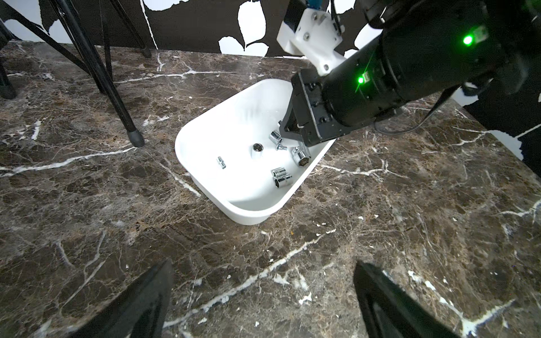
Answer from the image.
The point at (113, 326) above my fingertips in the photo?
no
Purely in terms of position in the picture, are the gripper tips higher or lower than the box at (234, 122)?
lower
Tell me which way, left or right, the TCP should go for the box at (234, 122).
left
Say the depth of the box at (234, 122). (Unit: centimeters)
33.0 centimetres
